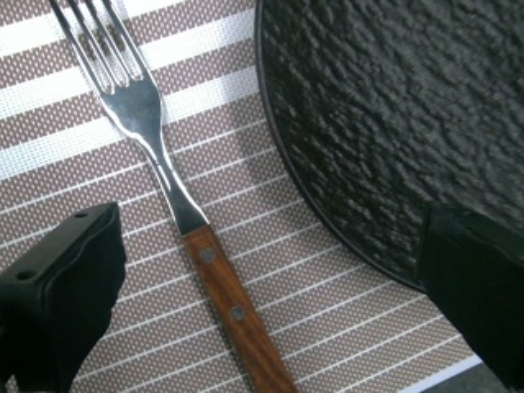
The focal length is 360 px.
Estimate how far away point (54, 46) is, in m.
0.142
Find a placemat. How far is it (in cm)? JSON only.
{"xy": [13, 156], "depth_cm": 14.3}
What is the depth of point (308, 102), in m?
0.140
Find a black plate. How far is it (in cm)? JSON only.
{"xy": [423, 94], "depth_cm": 15.2}
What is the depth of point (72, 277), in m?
0.068
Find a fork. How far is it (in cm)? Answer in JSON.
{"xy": [121, 77], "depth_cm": 14.5}
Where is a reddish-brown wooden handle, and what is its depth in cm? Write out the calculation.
Position in the image: (254, 347)
Endpoints: (222, 322), (252, 306)
Size in the image = sqrt((252 - 222)^2 + (322 - 306)^2) = 34 px
Actual size ≈ 1.4 cm
Distance from the camera = focal length * actual size / size in the image = 360 * 1.4 / 34 = 14.8 cm
